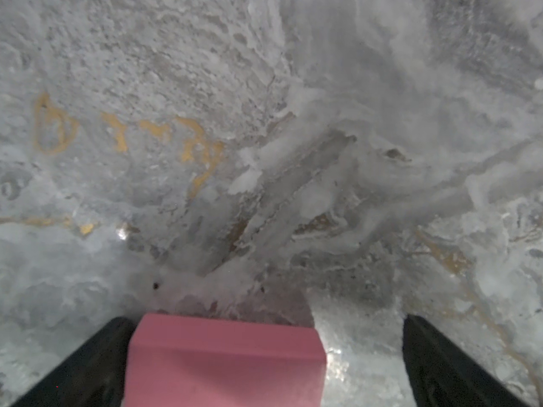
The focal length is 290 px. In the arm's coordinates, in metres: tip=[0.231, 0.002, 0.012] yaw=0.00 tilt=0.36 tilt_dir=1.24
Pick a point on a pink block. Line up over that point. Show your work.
Pink block: at (217, 378)
Where the gripper would land: (270, 333)
Error right in the picture ~ -0.017 m
Error up in the picture ~ -0.004 m
Picture right, in the arm's axes = (cos(yaw), sin(yaw)) = (cos(0.00), sin(0.00)) = (1.000, 0.000)
Picture up, in the arm's axes = (-sin(yaw), cos(yaw)) = (0.000, 1.000)
Move = error right * picture right + error up * picture up = -0.017 * (1.000, 0.000) + (-0.004) * (0.000, 1.000) = (-0.017, -0.004) m
Goal = tip + move = (0.231, 0.002) + (-0.017, -0.004) = (0.214, -0.002) m
Length of the move = sqrt((-0.017)**2 + (-0.004)**2) = 0.017 m
Already lined up (within 0.02 m)? 0.017 < 0.02, so yes
